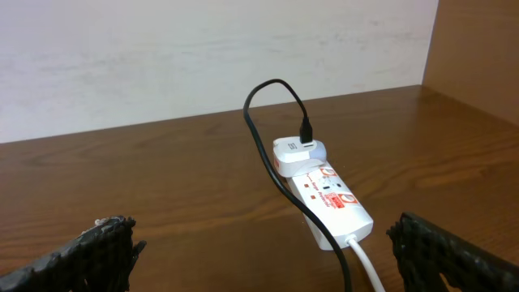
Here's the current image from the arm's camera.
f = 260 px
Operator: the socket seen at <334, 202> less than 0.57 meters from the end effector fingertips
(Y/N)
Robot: Y.
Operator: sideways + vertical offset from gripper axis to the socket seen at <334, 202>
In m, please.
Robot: To center the socket seen at <334, 202> on the tool axis, the gripper moves 0.089 meters right and 0.116 meters down.
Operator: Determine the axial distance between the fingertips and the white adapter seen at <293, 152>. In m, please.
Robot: Counting only the direction the gripper points, the white adapter seen at <293, 152> is ahead of the jaw tips by 0.234 meters.
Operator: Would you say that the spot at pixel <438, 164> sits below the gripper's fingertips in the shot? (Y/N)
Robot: N.
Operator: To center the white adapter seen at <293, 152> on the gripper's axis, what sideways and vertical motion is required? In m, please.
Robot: In the gripper frame, pointing the fingers straight at the white adapter seen at <293, 152> calls for a shift of 0.046 meters right and 0.080 meters down.
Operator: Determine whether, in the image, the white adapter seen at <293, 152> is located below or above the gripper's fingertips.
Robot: In the image, the white adapter seen at <293, 152> is above the gripper's fingertips.
